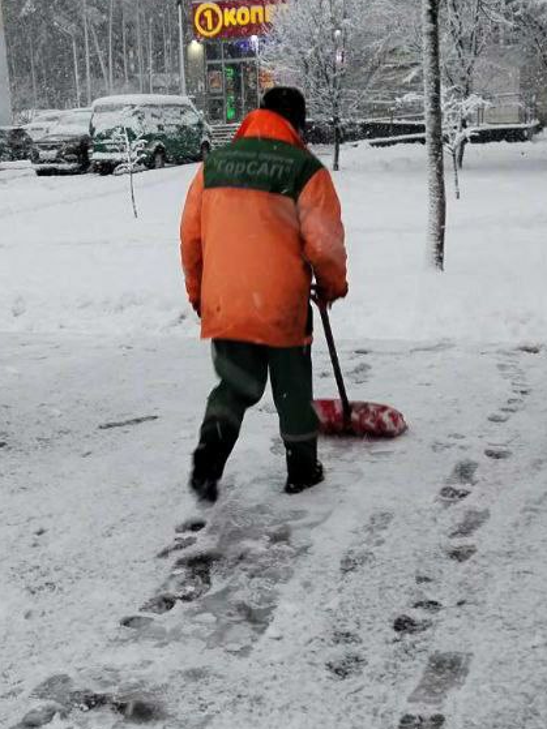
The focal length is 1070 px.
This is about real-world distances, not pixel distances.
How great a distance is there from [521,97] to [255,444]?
34335 millimetres

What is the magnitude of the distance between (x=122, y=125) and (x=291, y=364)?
21771 mm

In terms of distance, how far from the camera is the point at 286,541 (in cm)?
408

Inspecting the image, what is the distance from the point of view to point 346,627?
3366 millimetres

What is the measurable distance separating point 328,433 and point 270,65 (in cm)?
2344

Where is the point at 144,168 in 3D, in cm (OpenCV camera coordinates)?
(-312, -457, 2617)

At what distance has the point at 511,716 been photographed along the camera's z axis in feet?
9.34

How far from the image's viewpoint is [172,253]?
38.4 feet

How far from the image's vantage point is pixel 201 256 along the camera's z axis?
4.69 meters

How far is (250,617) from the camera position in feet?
11.3

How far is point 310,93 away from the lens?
26.0 metres

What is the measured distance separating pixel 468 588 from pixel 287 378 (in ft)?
4.04

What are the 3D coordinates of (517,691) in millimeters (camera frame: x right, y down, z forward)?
(690, 925, 2973)

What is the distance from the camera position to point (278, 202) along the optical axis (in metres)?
4.42

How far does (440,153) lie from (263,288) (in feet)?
20.7

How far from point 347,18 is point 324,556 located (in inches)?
931

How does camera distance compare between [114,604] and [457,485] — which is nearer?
[114,604]

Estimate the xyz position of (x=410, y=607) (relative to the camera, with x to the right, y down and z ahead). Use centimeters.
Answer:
(46, 81, 352)

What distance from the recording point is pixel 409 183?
21791 millimetres
